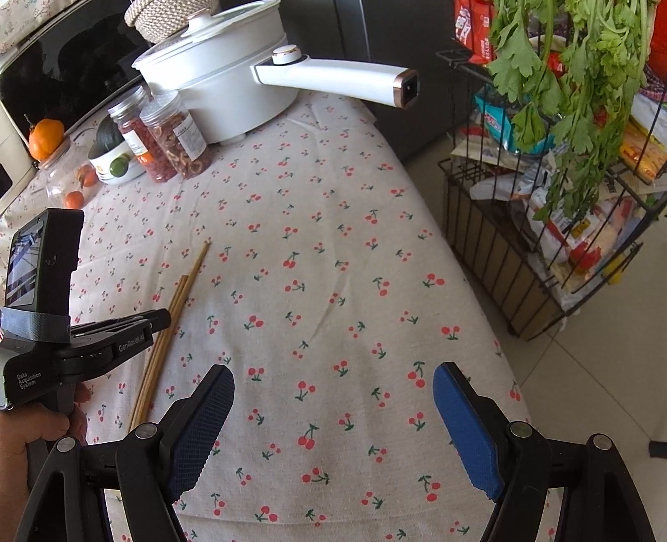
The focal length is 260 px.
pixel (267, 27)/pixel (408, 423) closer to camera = pixel (408, 423)
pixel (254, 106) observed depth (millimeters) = 375
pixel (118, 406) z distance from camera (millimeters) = 230
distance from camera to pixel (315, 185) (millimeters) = 332
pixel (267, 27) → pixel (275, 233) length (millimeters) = 293
